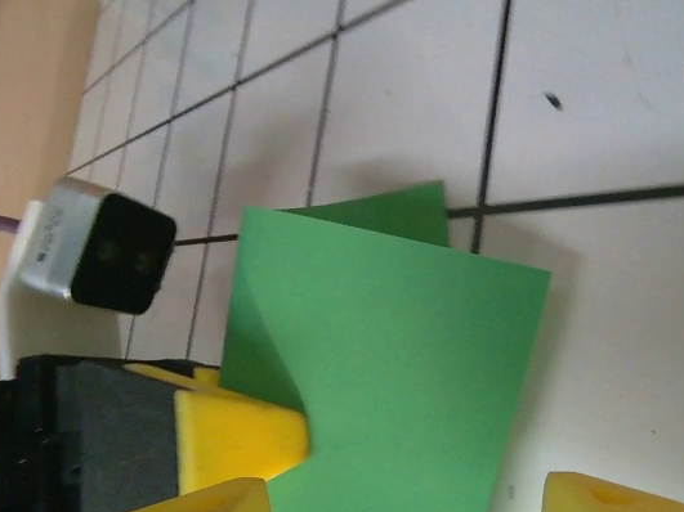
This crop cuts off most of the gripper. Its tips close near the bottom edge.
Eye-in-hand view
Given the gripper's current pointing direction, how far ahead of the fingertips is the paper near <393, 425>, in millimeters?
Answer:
50 millimeters
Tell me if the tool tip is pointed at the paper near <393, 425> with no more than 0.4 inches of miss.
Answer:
no
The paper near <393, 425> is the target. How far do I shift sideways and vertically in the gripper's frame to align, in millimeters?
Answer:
left: 2 millimeters and down: 22 millimeters
